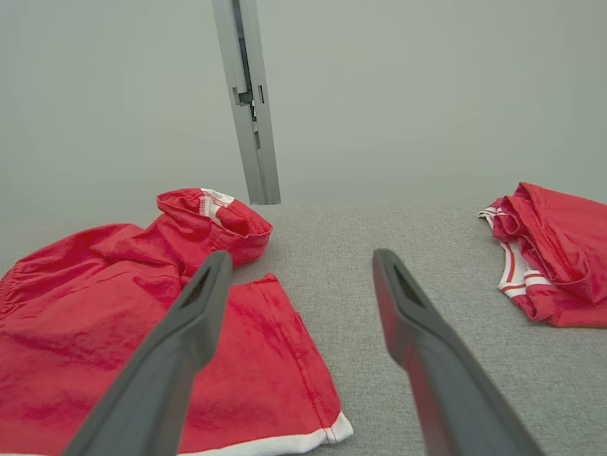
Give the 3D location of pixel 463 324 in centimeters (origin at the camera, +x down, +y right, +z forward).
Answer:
(7.5, 12.3, 28.1)

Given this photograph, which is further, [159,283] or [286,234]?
[286,234]

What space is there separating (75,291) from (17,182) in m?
0.83

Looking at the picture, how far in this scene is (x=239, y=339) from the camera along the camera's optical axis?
0.26 metres

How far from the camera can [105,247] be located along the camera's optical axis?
1.221 ft

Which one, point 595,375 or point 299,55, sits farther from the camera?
point 299,55

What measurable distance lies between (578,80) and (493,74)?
0.509ft

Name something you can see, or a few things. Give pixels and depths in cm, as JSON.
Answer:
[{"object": "garment", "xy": [114, 335], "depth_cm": 26.0}]

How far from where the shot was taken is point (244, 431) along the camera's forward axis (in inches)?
8.39

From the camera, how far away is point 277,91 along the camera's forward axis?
0.73 m

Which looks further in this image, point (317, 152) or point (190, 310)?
point (317, 152)

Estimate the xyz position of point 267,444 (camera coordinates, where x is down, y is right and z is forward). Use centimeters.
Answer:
(12.6, -2.1, 20.7)

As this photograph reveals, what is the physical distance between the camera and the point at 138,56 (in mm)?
727

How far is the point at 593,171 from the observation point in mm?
746

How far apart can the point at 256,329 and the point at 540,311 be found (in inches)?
8.36

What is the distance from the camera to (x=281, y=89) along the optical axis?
28.80 inches

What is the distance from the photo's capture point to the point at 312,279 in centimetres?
34.2

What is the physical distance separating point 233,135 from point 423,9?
0.43 m
